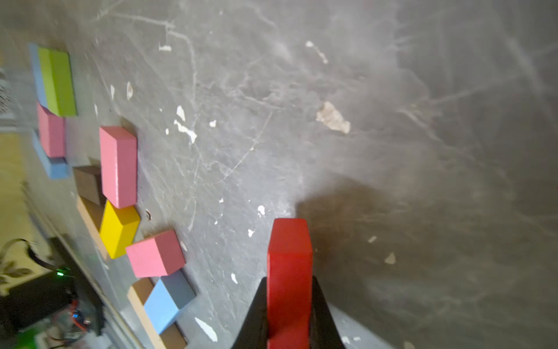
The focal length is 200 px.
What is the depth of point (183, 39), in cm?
11.8
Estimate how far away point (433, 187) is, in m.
0.070
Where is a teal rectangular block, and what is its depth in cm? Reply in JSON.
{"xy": [171, 295], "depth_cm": 15.1}
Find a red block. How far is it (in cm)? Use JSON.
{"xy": [289, 251], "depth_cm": 6.4}
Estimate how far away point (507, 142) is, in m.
0.059
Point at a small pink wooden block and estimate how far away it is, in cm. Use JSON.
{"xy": [51, 122], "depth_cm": 23.2}
